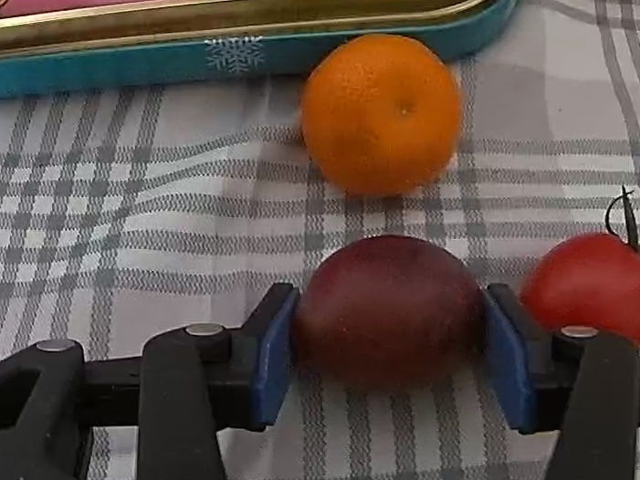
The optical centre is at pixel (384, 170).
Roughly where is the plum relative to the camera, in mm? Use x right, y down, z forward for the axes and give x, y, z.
(1, 32, 126)
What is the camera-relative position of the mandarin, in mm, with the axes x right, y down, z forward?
(-1, -7, 166)
